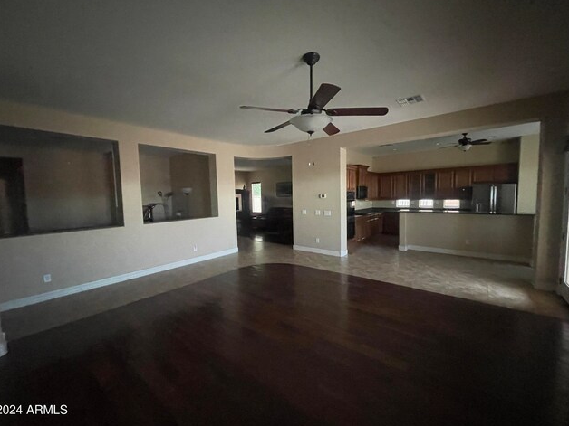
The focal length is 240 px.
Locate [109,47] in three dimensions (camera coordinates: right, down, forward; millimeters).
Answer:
(-1575, -1489, 2131)

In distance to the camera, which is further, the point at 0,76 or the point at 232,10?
the point at 0,76

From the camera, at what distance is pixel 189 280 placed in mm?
4287

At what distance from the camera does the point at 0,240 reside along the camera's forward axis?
3239 mm

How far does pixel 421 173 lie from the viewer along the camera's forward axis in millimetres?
7976

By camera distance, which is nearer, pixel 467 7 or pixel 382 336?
pixel 467 7

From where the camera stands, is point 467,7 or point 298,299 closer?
point 467,7

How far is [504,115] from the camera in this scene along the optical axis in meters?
3.69

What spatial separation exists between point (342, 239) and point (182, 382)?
4501 mm

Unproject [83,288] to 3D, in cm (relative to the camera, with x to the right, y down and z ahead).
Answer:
(-330, 125, 391)

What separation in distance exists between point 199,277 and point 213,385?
2818 mm

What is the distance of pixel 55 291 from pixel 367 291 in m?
4.76

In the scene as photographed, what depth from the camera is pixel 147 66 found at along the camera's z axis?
2455 mm

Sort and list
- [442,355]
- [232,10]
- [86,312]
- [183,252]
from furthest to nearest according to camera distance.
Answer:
[183,252]
[86,312]
[442,355]
[232,10]

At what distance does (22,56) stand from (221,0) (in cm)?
210

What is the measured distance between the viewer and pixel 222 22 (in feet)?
6.09

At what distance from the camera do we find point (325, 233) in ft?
19.5

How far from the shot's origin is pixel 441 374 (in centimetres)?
189

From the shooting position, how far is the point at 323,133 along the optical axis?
544 centimetres

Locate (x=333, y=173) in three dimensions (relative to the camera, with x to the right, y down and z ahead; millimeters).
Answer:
(1173, -952, 5662)

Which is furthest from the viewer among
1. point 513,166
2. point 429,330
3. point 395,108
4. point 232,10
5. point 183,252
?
point 513,166

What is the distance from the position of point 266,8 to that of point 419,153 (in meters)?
7.88

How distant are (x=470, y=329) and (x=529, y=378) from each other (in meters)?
0.67
